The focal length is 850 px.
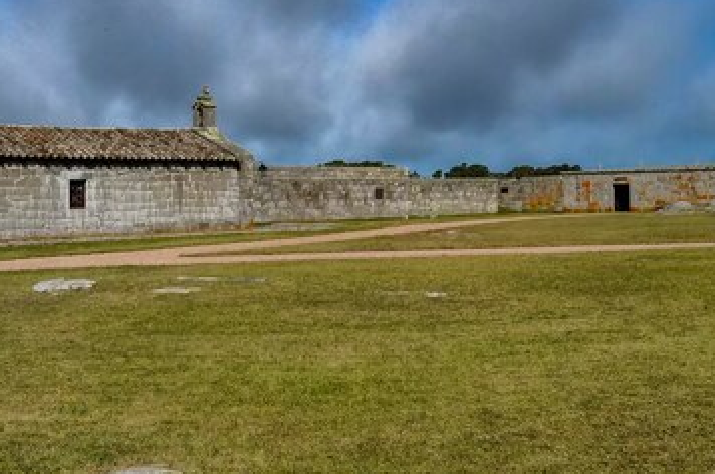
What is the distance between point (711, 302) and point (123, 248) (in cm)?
1603

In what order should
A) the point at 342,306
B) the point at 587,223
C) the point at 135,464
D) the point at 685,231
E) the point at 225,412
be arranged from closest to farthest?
the point at 135,464
the point at 225,412
the point at 342,306
the point at 685,231
the point at 587,223

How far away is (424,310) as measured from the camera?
1031 centimetres

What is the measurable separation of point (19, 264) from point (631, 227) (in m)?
16.7

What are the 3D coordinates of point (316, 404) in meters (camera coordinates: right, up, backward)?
(-0.30, -1.17, -6.07)

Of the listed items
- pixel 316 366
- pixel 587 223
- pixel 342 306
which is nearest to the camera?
pixel 316 366

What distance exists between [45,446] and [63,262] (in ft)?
46.5

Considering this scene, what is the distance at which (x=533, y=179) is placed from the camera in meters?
47.3

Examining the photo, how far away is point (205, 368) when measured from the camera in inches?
285

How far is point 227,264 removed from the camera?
16.8m

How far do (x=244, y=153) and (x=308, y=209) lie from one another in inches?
179

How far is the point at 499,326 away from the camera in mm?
9114

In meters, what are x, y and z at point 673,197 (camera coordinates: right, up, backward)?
(15.70, 2.03, -44.54)

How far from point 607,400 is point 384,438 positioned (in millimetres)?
1724

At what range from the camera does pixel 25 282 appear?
14001 mm

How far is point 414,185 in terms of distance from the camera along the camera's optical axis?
1608 inches

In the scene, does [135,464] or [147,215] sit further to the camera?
[147,215]

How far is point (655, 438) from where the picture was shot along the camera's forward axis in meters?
5.23

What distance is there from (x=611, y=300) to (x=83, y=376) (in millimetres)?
6655

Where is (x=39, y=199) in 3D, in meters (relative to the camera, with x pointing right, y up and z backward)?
(-10.78, 1.24, -27.94)

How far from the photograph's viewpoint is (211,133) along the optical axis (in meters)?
35.4

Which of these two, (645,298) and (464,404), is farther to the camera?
(645,298)

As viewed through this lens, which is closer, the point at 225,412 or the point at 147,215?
the point at 225,412
